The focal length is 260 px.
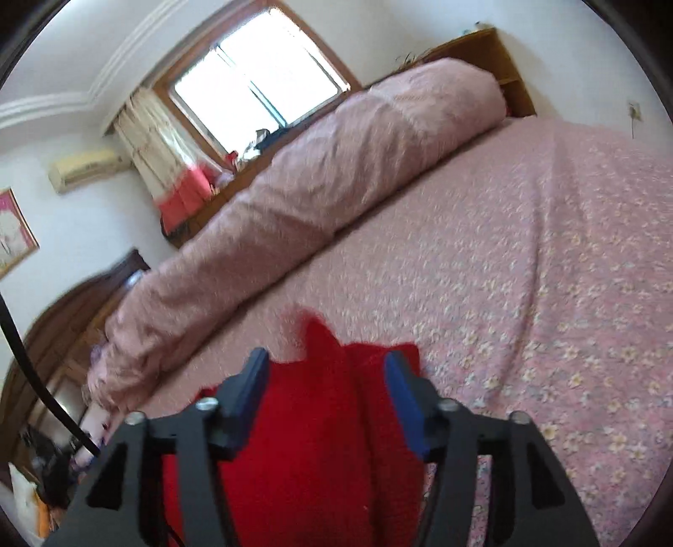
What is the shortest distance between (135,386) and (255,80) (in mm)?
2729

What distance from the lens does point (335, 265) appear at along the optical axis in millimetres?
374

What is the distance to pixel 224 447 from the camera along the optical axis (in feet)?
0.20

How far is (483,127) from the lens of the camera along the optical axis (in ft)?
1.17

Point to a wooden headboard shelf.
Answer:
(496, 63)

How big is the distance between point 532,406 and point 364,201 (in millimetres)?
371

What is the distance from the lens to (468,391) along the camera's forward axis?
0.14 metres

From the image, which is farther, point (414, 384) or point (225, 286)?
point (225, 286)

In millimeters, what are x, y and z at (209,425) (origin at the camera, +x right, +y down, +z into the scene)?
(-36, 43, 67)

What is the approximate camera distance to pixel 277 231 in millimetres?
408

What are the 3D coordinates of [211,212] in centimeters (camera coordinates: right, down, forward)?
(-104.3, -68.9, 213.0)

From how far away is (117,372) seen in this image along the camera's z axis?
1.722 feet

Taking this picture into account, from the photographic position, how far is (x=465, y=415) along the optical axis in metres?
0.07

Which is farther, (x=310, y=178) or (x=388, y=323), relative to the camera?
(x=310, y=178)

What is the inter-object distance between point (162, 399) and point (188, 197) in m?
2.21

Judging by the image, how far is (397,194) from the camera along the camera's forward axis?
0.42m

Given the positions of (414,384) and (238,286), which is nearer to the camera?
(414,384)

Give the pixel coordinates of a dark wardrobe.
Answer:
(63, 333)

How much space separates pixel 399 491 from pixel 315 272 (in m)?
0.33
